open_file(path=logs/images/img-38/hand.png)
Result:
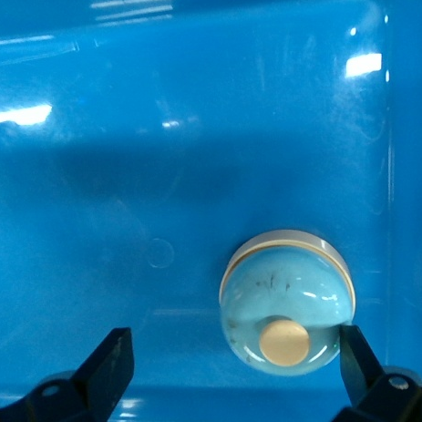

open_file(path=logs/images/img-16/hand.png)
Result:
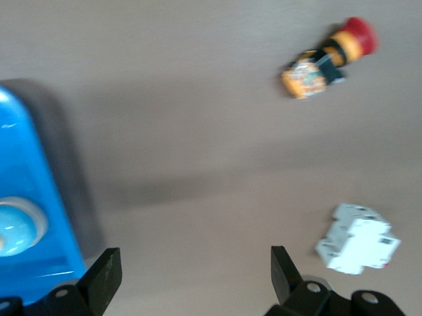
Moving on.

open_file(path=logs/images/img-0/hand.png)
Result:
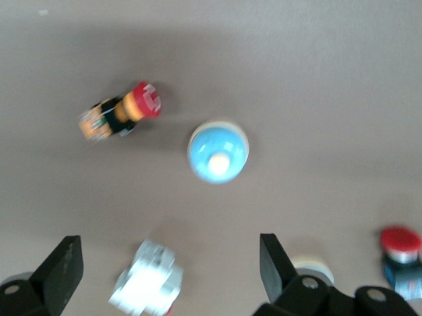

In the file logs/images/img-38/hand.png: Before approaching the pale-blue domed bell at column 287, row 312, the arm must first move 22 mm to the right and 20 mm up.
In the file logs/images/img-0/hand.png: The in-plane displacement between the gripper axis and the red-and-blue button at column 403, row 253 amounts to 238 mm to the right and 89 mm down.
